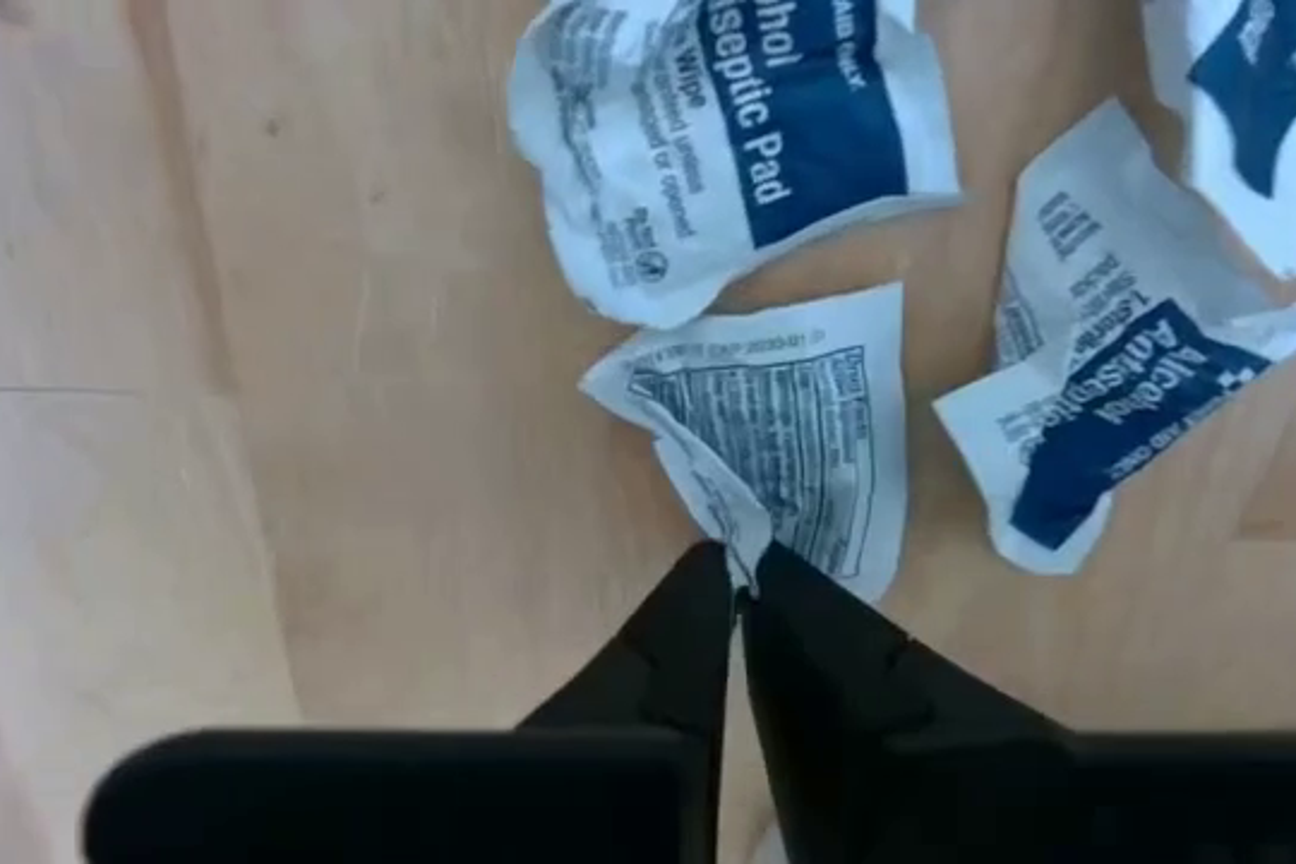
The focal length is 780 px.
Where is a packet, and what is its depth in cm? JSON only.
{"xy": [733, 121], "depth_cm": 8.1}
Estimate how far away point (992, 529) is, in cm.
10.5
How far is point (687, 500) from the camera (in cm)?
10.5
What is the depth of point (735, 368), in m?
0.10
